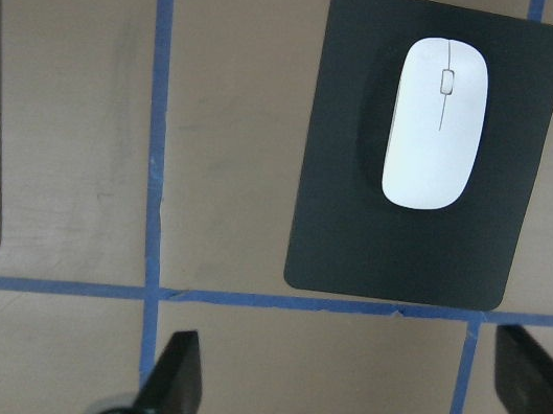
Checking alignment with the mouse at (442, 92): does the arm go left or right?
That's right.
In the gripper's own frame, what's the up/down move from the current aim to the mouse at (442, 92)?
A correction of 85 millimeters up.
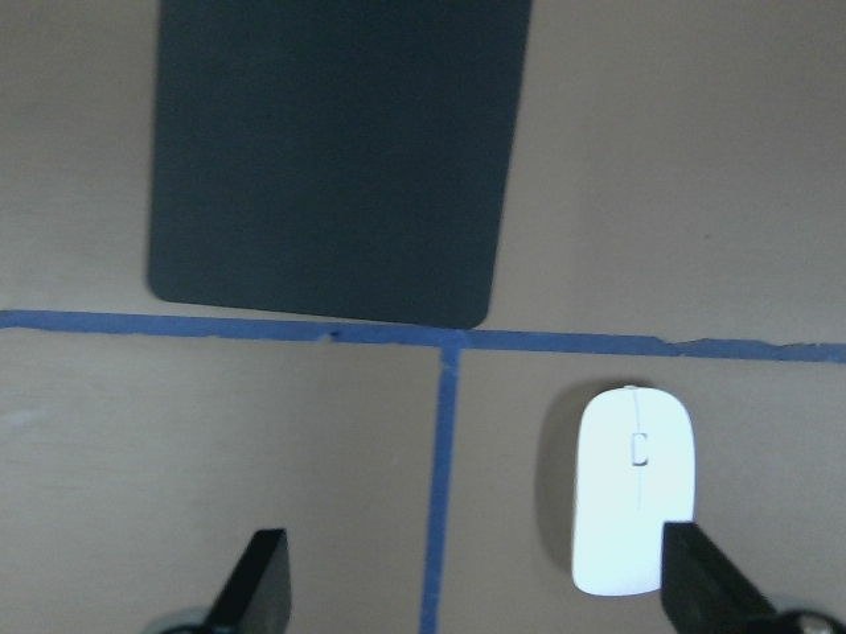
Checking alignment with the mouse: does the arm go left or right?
That's right.
